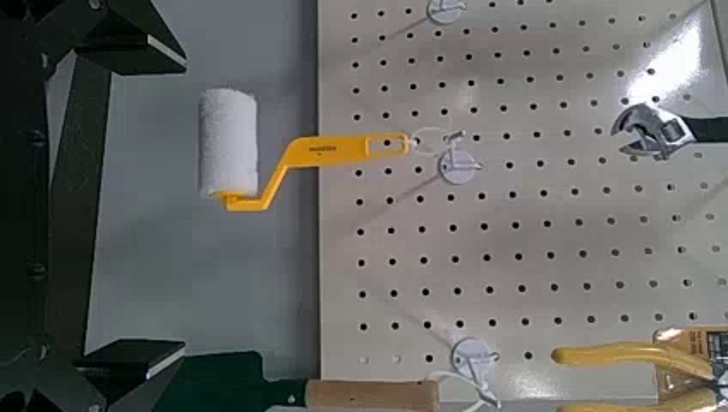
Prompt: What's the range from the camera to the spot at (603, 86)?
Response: Roughly 36.5 cm from the viewpoint.

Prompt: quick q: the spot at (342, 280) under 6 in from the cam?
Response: No.

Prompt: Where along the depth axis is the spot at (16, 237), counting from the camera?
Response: About 6.8 cm.

